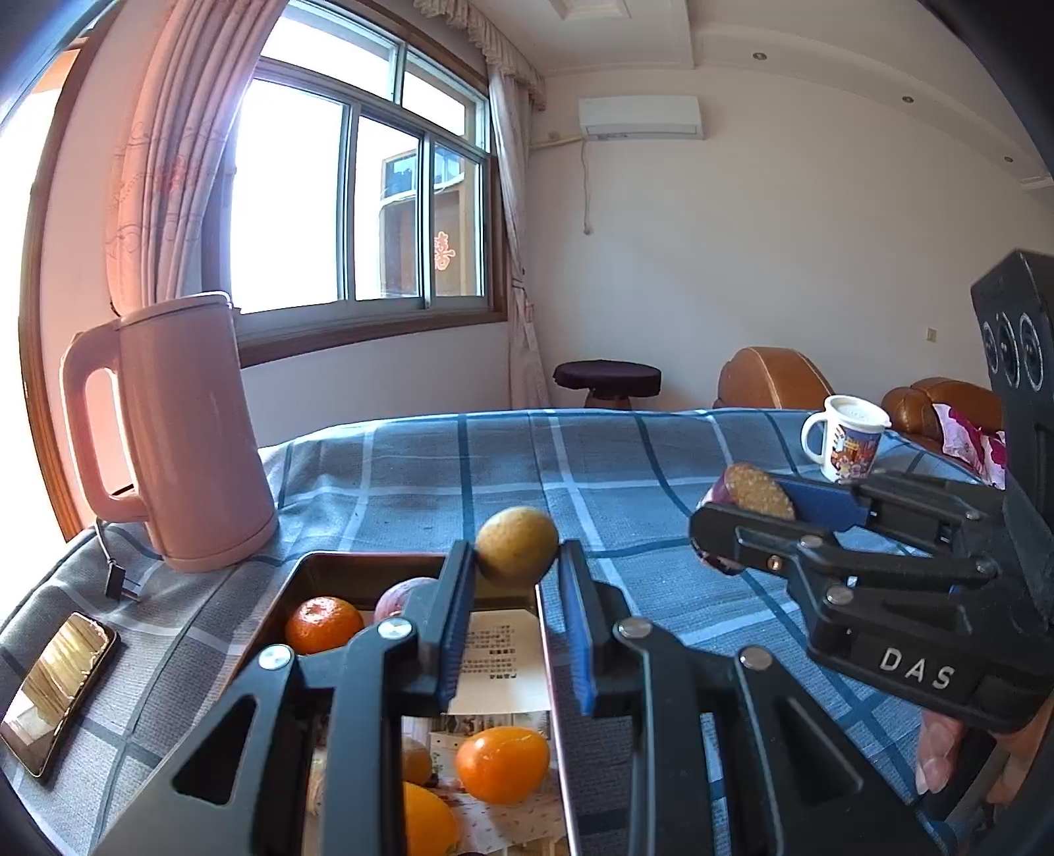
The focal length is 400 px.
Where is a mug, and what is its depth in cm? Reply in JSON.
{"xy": [854, 426], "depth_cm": 35.8}
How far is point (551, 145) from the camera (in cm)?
214.5
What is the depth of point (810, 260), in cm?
178.1
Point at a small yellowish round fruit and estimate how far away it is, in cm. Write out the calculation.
Pixel: (518, 545)
Edge pixels: (475, 547), (558, 547)
Apparent size = 558 - 475 = 83 px
Physical size: about 2.5 cm
Depth = focal length * physical size / apparent size = 400 * 2.5 / 83 = 12.0 cm
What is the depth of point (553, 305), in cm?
254.4
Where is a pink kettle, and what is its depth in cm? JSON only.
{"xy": [203, 500], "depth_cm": 26.4}
